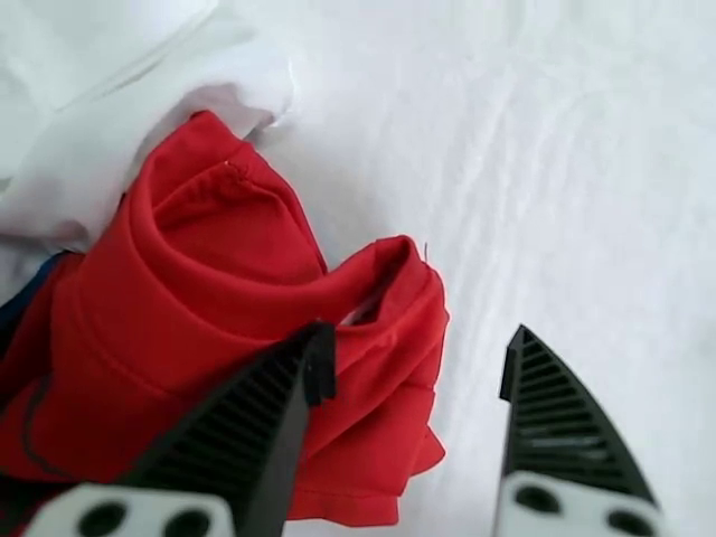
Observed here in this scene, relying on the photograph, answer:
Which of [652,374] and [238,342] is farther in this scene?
[652,374]

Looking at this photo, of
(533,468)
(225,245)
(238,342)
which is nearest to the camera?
(533,468)

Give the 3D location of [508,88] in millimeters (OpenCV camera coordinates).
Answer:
(50, -60, 169)

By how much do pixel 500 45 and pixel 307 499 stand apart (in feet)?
0.516

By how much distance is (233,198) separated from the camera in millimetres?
157

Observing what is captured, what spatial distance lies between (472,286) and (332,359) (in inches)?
3.13

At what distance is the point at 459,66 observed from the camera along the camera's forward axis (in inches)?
6.68

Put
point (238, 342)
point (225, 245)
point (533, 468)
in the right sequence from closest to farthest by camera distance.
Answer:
point (533, 468) < point (238, 342) < point (225, 245)

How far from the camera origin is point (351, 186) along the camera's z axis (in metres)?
0.182

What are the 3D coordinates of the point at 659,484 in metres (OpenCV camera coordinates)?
(0.115, 0.082, 0.192)

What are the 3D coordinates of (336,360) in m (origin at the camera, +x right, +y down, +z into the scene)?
(-0.006, 0.023, 0.128)

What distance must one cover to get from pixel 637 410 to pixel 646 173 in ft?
0.282

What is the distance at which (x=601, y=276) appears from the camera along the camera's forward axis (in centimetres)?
17.9

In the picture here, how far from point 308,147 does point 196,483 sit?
0.417 ft

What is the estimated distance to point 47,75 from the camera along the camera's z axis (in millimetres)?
129

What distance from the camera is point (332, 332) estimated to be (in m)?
0.123

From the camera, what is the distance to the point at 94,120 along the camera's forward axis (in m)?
0.120

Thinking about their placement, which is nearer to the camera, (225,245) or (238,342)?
(238,342)

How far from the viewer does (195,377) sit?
11.0 cm

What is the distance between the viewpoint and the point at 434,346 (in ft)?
0.508

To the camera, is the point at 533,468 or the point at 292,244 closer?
the point at 533,468

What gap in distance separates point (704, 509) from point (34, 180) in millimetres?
249

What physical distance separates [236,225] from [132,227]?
1.80 inches
